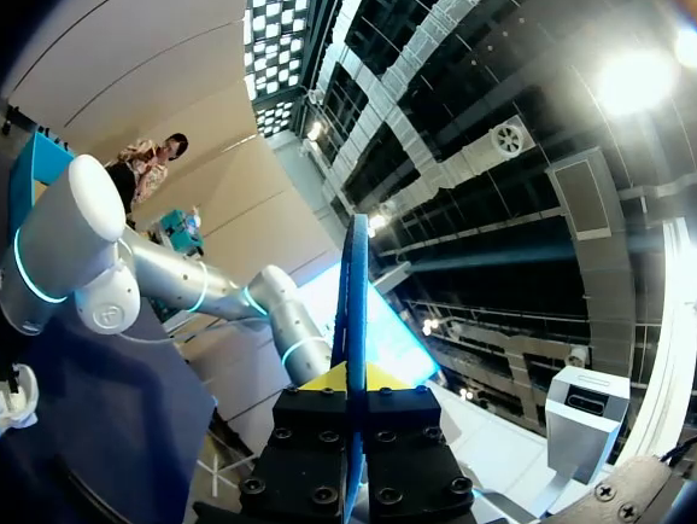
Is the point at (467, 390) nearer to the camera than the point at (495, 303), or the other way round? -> The point at (495, 303).
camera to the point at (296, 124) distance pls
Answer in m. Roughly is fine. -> Roughly 6.9 metres.
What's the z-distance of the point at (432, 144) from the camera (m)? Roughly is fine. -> Roughly 4.0 metres.
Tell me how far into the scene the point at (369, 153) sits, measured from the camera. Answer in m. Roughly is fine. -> Roughly 5.5 metres.
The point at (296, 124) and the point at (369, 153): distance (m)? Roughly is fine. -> Roughly 3.0 metres.
